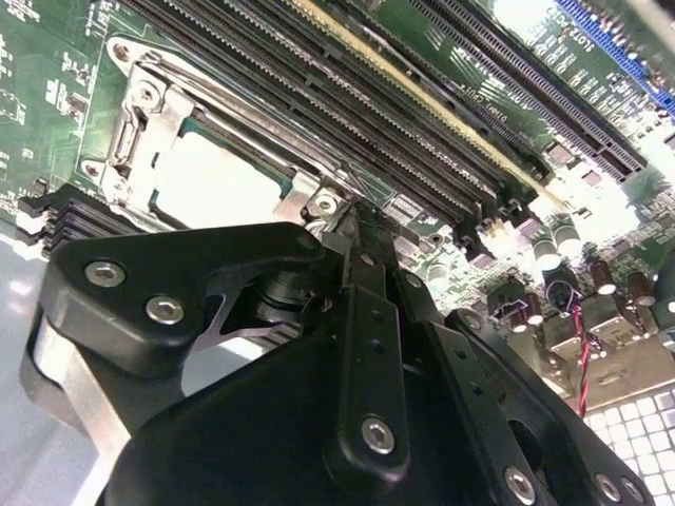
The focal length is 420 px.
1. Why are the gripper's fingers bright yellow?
They aren't yellow; they're black.
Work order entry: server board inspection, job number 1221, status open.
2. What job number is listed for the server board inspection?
The job number listed is 1221.
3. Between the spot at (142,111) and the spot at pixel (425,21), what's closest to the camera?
spot at pixel (425,21)
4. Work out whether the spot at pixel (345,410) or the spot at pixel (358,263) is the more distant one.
spot at pixel (358,263)
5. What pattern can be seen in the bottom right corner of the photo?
There is a grid of pale, roughly square cells separated by darker lines.
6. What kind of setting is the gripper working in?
It is working over a computer motherboard with slots and electronic components.
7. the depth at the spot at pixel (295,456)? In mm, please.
62
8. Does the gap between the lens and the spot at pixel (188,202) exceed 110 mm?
yep
